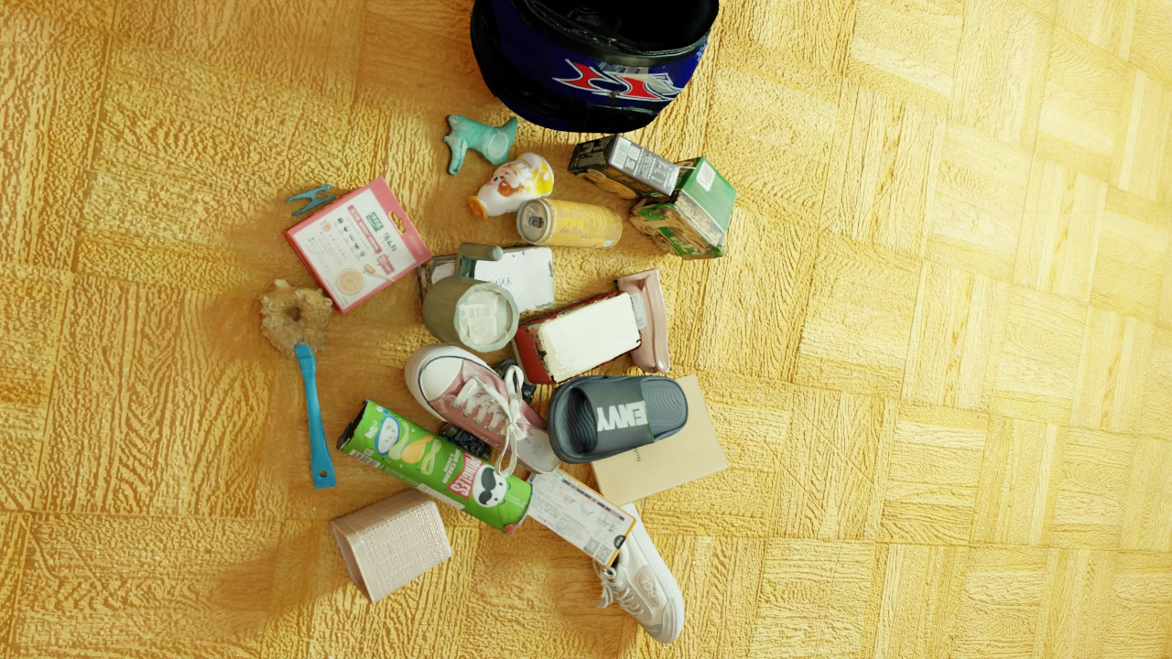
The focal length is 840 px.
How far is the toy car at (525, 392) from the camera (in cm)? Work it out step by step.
Edge pixels: (516, 361), (446, 439)
Actual span across the line of sight ≈ 13.4 cm
Span in pixels = √((516 − 446)² + (439 − 361)²) = 105 px
Distance from the camera = focal length × actual span / span in pixels = 840 × 13.4 / 105 = 107.2 cm
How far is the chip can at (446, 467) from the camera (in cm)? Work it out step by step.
Edge pixels: (349, 423), (526, 513)
Actual span across the line of sight ≈ 23.9 cm
Span in pixels = √((526 − 349)² + (513 − 423)²) = 199 px
Distance from the camera = focal length × actual span / span in pixels = 840 × 23.9 / 199 = 100.9 cm
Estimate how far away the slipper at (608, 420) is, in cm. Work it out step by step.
Edge pixels: (547, 428), (685, 395)
Actual span across the line of sight ≈ 18.6 cm
Span in pixels = √((685 − 547)² + (428 − 395)²) = 142 px
Distance from the camera = focal length × actual span / span in pixels = 840 × 18.6 / 142 = 110.0 cm
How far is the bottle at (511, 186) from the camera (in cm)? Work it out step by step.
Edge pixels: (469, 205), (551, 167)
Actual span across the line of sight ≈ 11.3 cm
Span in pixels = √((551 − 469)² + (205 − 167)²) = 90 px
Distance from the camera = focal length × actual span / span in pixels = 840 × 11.3 / 90 = 105.5 cm
